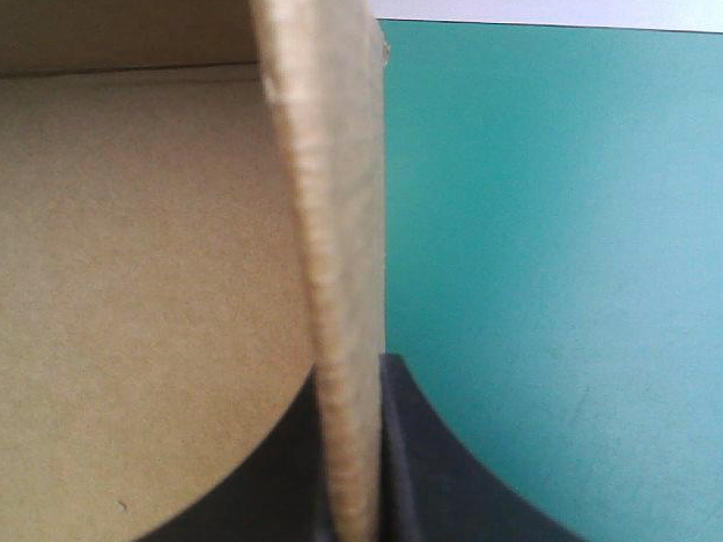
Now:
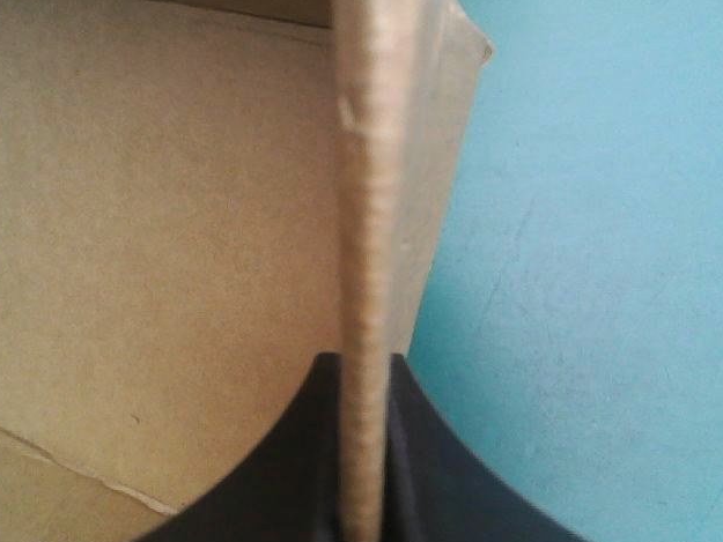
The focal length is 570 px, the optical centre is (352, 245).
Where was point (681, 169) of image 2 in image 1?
[721, 369]
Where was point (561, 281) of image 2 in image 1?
[596, 473]
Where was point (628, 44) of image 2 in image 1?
[665, 244]
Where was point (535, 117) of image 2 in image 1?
[573, 307]
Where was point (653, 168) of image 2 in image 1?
[691, 365]
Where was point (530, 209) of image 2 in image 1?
[567, 396]
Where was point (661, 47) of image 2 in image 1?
[698, 249]
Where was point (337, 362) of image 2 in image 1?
on the gripper
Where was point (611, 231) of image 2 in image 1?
[648, 426]
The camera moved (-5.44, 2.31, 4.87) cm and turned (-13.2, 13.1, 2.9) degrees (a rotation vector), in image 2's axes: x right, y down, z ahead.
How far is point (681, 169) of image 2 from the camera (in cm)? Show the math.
In image 1: (721, 369)
Lens distortion: small
Corrected for the turn = (721, 369) rotated by (13.2, -13.1, -2.9) degrees = (554, 216)
Disparity in x = 554 − 681 = -127 px
Pixels from centre = 554 − 352 = 202 px
Depth = (focal length × move right − pixels from centre × move ahead) ÷ disparity = (570 × (-5.44) − 202 × 4.87) ÷ (-127) = (-3100.8 − 983.74) ÷ (-127) = -4084.54 ÷ (-127) = 32.2 cm
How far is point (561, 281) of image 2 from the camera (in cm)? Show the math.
In image 1: (596, 473)
Lens distortion: small
Corrected for the turn = (596, 473) rotated by (13.2, -13.1, -2.9) degrees = (450, 313)
Disparity in x = 450 − 561 = -111 px
Pixels from centre = 450 − 352 = 98 px
Depth = (focal length × move right − pixels from centre × move ahead) ÷ disparity = (570 × (-5.44) − 98 × 4.87) ÷ (-111) = (-3100.8 − 477.26) ÷ (-111) = -3578.06 ÷ (-111) = 32.2 cm
